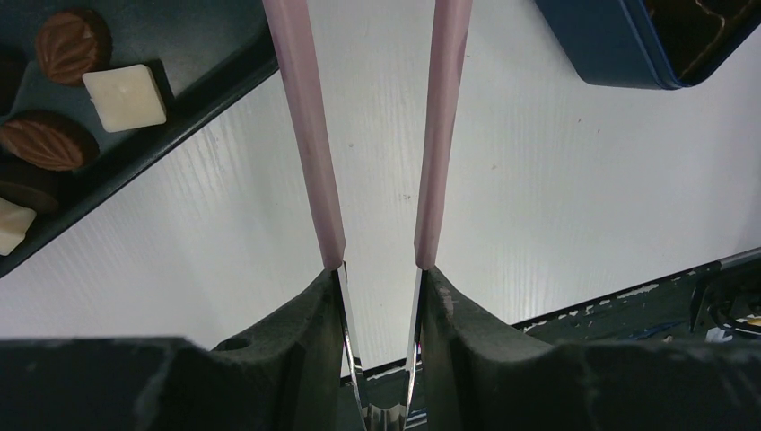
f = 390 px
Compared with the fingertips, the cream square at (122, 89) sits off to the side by 4.7 inches to the left.
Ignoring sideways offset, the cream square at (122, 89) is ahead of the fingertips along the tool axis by 3.0 inches.
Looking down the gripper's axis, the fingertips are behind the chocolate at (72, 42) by 3.3 inches.
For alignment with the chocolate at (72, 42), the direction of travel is left.
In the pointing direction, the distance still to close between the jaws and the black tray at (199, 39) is 4.3 inches.
